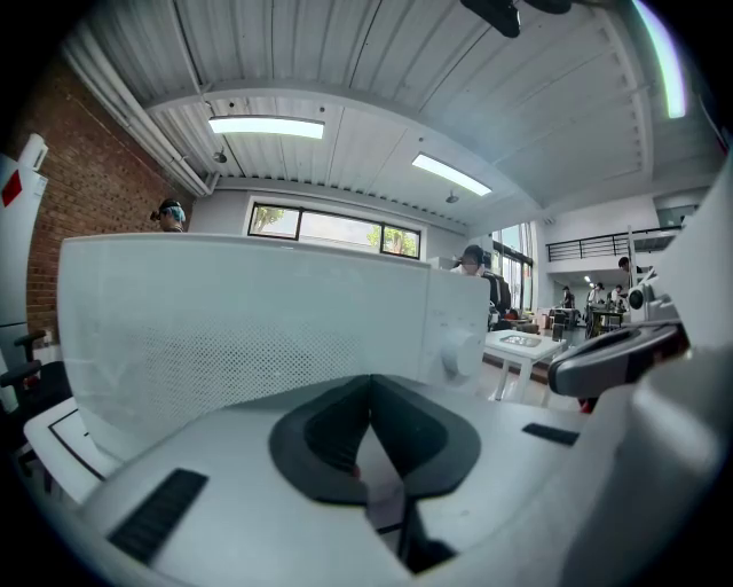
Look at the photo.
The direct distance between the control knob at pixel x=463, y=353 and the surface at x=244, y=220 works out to 336.9 centimetres.
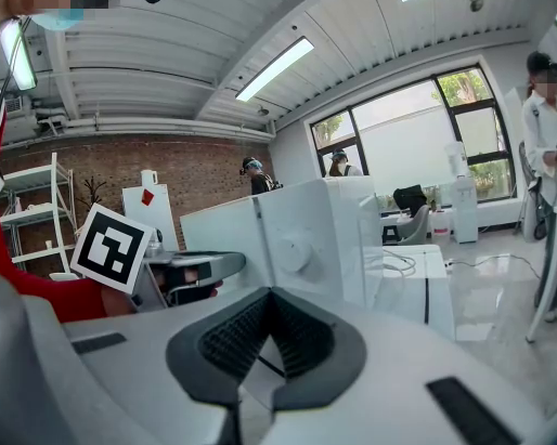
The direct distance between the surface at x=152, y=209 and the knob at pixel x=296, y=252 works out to 203.7 centimetres.
